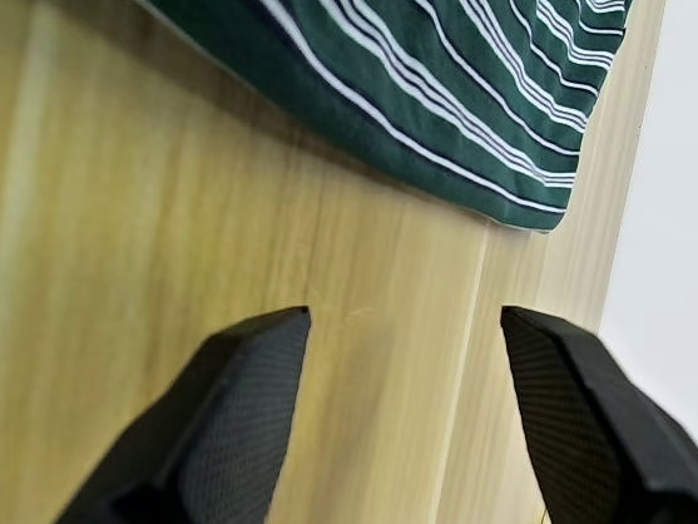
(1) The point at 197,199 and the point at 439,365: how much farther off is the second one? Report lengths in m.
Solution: 0.099 m.
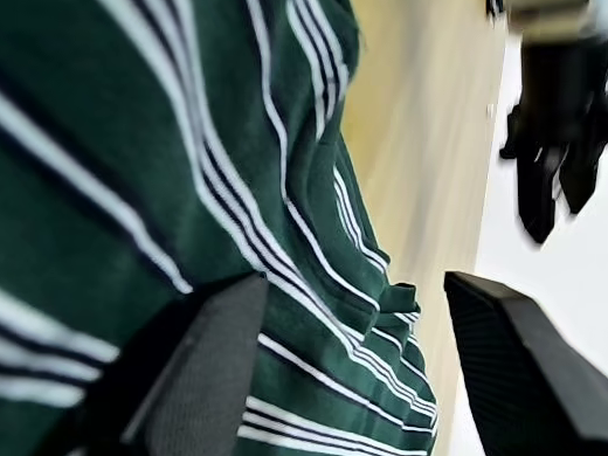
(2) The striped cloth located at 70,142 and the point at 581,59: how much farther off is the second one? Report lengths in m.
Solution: 0.153 m.
